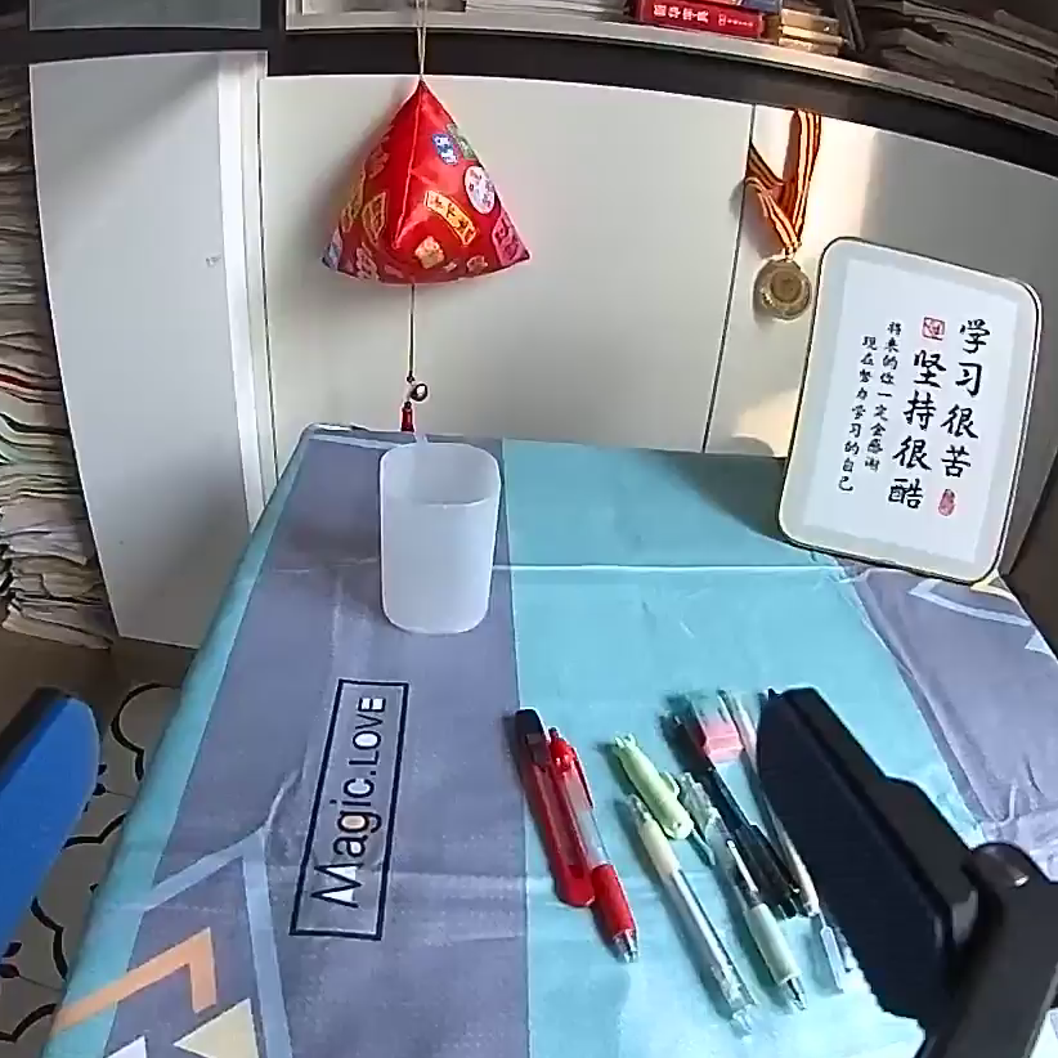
Operator: What's the frosted plastic cup's width? Tell me briefly.
Robot: 6.5 centimeters wide.
Operator: Is it the red pyramid ornament located at (421, 219) or the red pen located at (614, 910) that's farther from the camera? Tell me briefly.
Robot: Probably the red pyramid ornament.
Operator: What's the biggest dimension of the frosted plastic cup? Tell me briefly.
Robot: Probably 11.5 centimeters.
Operator: Say the depth of the frosted plastic cup. Tell me briefly.
Robot: 45.2 centimeters, roughly.
